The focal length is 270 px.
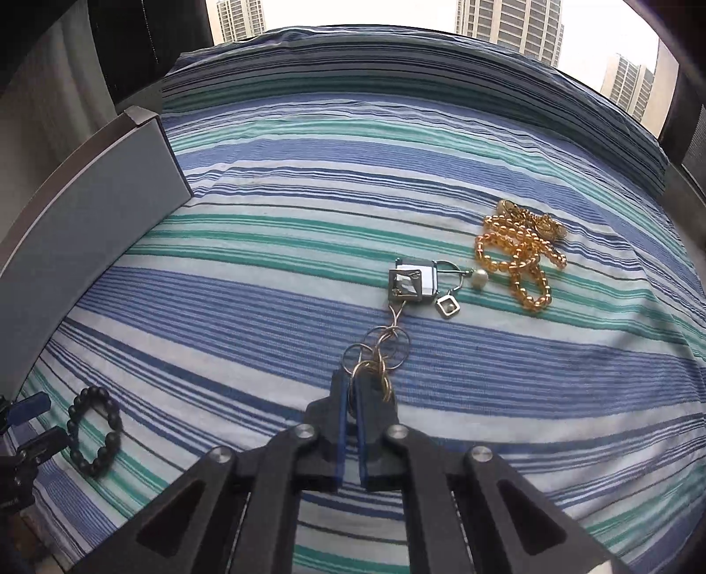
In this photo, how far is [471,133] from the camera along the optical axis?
0.28 metres

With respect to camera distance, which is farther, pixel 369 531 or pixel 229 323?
pixel 229 323

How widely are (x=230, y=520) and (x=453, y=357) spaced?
13.1cm

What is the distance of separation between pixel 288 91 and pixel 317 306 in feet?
1.52

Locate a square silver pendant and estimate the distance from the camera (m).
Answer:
(410, 287), 0.155 m

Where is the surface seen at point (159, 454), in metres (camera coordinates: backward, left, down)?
(-0.115, 0.114, 0.089)

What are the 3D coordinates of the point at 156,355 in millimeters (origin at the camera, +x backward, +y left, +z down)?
(-147, 129, 34)

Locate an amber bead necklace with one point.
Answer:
[516, 258]

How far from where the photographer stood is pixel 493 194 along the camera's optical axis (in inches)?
8.29

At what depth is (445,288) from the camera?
0.535 ft

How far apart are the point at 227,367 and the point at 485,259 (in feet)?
0.59

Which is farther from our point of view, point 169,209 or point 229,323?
point 169,209

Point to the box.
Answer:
(97, 220)

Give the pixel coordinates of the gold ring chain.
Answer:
(381, 350)

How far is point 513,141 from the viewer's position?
273 mm

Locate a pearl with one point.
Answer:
[478,277]

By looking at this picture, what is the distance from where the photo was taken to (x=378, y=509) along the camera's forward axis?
0.10 metres

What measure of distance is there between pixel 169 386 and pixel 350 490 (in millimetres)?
122

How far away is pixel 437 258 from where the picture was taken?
0.17 metres

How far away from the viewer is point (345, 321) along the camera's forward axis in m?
0.15

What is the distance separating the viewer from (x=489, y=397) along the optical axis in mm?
128

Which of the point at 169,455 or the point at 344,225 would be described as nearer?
the point at 169,455
